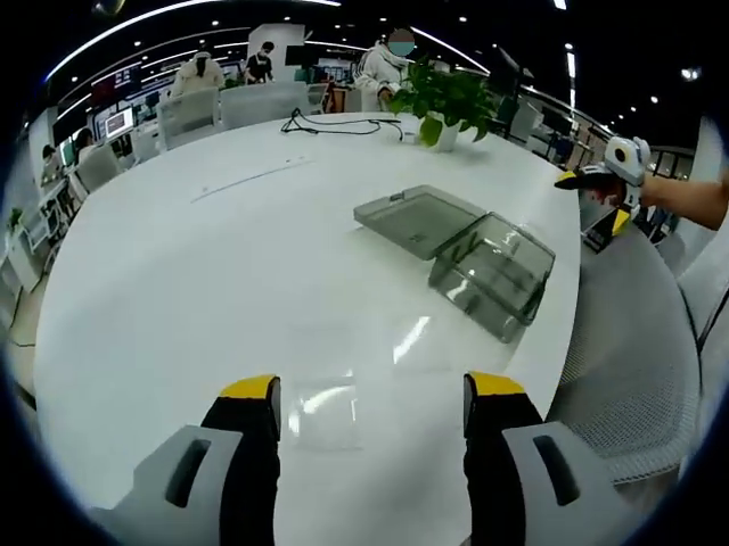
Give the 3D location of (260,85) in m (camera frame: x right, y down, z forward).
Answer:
(-0.509, -0.869, 0.782)

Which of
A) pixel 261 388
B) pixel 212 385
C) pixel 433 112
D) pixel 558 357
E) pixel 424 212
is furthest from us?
pixel 433 112

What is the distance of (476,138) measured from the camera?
0.62m

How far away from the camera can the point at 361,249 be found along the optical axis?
0.933ft

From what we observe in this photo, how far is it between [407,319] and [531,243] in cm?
21.5

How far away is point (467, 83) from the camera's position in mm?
495

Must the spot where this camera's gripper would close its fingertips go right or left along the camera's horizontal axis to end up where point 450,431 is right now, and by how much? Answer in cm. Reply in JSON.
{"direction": "right", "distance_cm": 5.9}

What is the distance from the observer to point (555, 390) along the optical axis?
0.17m

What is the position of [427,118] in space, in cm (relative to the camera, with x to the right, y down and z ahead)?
(17.0, -44.5, 58.2)

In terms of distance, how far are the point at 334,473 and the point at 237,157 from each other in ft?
2.12

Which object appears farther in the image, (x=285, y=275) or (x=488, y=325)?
(x=285, y=275)

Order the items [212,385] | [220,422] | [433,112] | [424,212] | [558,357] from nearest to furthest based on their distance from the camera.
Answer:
[220,422] → [212,385] → [558,357] → [424,212] → [433,112]

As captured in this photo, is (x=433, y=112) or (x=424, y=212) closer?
(x=424, y=212)

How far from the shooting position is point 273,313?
0.21 metres

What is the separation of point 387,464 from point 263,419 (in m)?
0.11

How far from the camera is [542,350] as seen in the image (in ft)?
0.67

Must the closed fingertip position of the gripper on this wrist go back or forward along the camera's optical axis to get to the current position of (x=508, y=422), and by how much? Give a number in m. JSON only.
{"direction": "back", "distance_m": 0.053}

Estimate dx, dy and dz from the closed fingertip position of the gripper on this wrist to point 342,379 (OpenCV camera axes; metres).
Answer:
(-0.025, 0.026, 0.058)

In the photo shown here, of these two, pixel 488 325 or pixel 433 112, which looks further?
pixel 433 112

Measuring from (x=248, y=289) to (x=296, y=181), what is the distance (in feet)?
0.84

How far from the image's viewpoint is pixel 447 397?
0.17 metres

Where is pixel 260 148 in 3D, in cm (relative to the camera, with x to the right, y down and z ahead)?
(-29.8, -33.7, 54.6)

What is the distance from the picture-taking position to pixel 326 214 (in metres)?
0.33

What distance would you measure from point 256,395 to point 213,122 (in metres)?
1.80

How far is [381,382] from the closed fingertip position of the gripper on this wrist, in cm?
6.7

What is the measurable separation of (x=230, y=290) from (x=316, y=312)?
95 millimetres

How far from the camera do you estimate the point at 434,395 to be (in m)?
0.17
